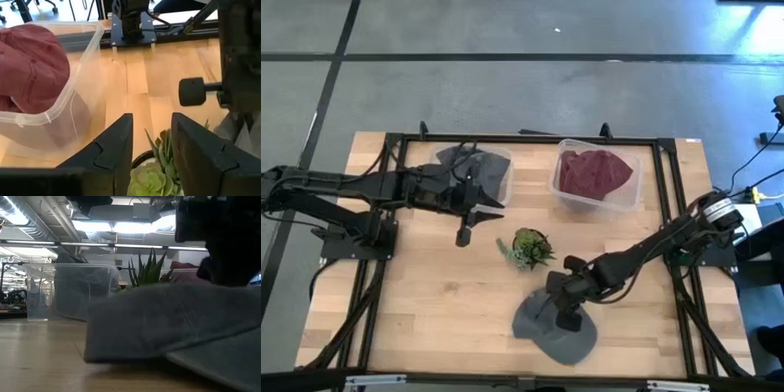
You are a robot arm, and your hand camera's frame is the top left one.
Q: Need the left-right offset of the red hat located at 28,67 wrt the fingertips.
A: Left by 6.4 in.
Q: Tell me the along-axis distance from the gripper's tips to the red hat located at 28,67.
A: Around 8.9 in.
